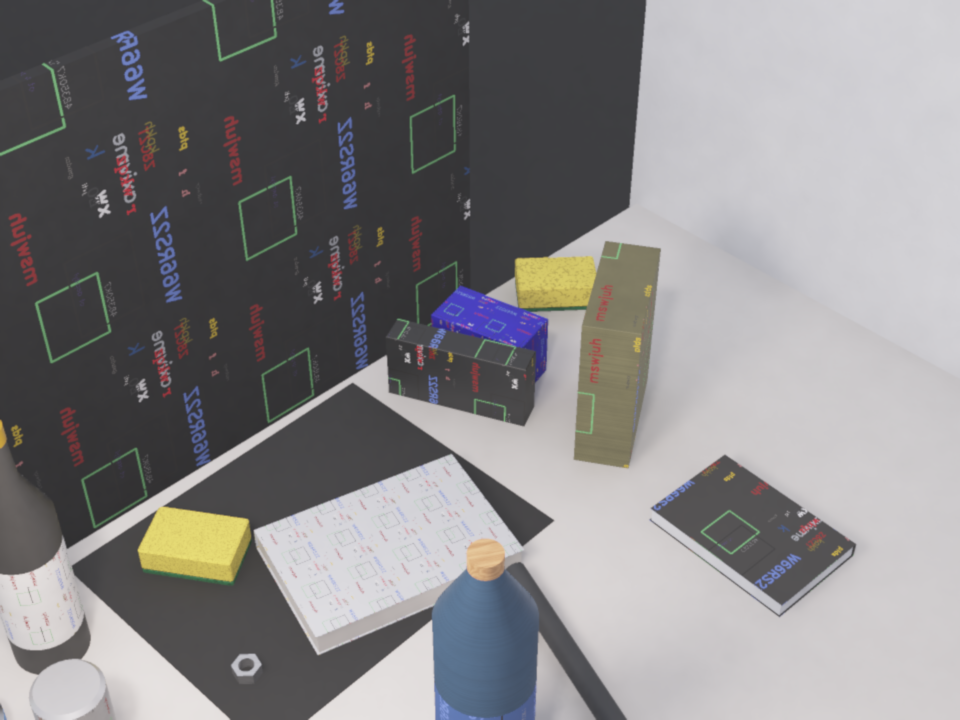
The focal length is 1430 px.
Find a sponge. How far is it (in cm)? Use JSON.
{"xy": [554, 283], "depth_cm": 181.9}
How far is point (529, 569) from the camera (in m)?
1.511
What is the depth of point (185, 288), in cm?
198.2
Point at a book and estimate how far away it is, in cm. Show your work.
Pixel: (379, 551)
Endpoints: (283, 594), (490, 505)
Span in pixels = √((490 - 283)² + (594 - 505)²) = 225 px
Actual span ≈ 24.1 cm
Depth = focal length · actual span / span in pixels = 1430 · 24.1 / 225 = 153.2 cm
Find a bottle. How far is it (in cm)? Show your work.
Pixel: (485, 642)
Endpoints: (432, 629), (538, 629)
Span in pixels = 538 - 432 = 106 px
Actual span ≈ 8.6 cm
Depth = focal length · actual span / span in pixels = 1430 · 8.6 / 106 = 116.0 cm
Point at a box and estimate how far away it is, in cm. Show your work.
Pixel: (615, 353)
Endpoints: (603, 464), (625, 243)
Span in pixels = √((625 - 603)² + (464 - 243)²) = 222 px
Actual span ≈ 25.2 cm
Depth = focal length · actual span / span in pixels = 1430 · 25.2 / 222 = 162.3 cm
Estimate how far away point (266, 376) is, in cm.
219.5
